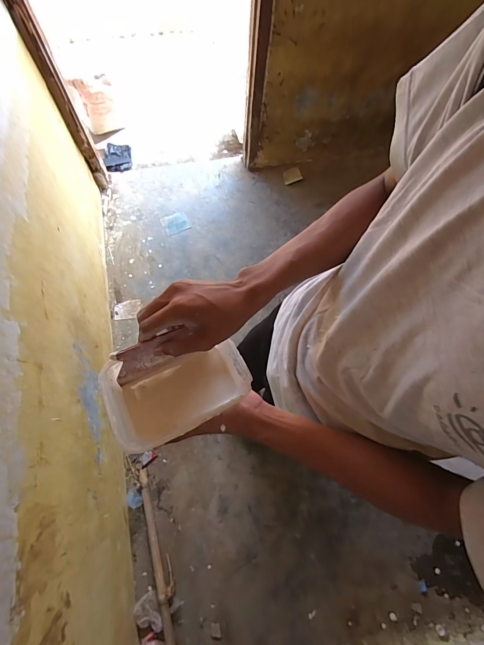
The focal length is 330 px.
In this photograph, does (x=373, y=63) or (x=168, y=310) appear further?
(x=373, y=63)

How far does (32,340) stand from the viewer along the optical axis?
844mm

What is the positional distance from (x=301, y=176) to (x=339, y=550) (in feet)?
5.95

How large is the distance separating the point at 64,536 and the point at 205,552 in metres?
0.64

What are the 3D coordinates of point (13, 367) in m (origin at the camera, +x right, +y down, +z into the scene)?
(-0.512, 0.100, 0.746)

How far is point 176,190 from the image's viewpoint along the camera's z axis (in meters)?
1.81

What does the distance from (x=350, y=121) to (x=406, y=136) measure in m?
1.63

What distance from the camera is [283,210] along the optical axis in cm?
178.4

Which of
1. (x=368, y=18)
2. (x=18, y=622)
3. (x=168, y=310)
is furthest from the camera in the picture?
(x=368, y=18)

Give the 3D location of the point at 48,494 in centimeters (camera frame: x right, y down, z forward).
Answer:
(-46.0, 40.8, 78.7)

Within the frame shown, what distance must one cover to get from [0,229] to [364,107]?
1.70 metres

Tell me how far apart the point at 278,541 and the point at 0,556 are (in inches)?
39.42

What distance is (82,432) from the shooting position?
1.02 meters

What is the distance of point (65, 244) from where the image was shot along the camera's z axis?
116.2 centimetres

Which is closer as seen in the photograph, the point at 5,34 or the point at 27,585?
the point at 27,585

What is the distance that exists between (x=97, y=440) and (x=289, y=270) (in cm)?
107.1

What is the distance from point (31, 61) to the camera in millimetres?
1104

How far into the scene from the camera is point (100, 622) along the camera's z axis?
949 millimetres

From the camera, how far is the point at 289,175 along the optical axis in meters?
1.83

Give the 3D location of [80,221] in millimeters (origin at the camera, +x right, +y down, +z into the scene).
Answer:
(-675, -421, 1401)

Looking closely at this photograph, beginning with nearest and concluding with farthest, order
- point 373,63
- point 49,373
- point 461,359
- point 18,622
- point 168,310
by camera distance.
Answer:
point 461,359 → point 168,310 → point 18,622 → point 49,373 → point 373,63

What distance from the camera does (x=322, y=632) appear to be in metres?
1.20

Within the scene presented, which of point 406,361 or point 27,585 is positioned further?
point 27,585
